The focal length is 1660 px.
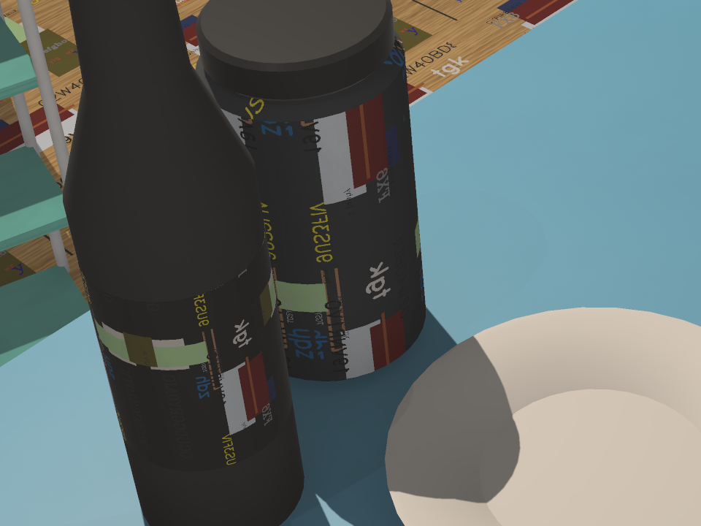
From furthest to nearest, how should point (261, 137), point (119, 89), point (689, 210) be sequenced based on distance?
point (689, 210)
point (261, 137)
point (119, 89)

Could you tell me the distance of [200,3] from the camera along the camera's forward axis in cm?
261.1

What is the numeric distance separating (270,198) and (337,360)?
7.8 centimetres

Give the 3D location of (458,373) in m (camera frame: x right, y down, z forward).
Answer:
(0.040, 0.041, 0.615)

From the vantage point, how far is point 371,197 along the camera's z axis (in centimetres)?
58.2

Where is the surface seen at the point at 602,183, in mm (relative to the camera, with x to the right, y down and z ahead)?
(109, -34, 717)

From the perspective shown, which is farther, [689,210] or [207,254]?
[689,210]

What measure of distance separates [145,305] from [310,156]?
0.089m

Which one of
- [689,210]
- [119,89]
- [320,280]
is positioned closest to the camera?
[119,89]

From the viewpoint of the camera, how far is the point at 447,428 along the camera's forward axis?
0.598 m

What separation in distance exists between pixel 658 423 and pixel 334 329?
122 mm

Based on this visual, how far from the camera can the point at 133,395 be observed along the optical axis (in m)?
0.538

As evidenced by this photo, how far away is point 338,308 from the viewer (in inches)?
23.88

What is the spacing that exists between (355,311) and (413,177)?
5.4 cm

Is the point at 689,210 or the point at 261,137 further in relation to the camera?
the point at 689,210

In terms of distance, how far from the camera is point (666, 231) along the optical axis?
688 mm

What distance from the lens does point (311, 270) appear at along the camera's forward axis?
0.594 m

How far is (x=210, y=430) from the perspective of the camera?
1.776 feet

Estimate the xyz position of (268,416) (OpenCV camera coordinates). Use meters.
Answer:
(-0.027, 0.051, 0.553)

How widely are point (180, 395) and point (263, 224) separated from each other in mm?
61

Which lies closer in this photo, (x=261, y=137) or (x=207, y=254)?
(x=207, y=254)

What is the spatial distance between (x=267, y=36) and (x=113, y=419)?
0.548ft

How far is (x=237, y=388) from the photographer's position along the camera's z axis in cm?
53.5
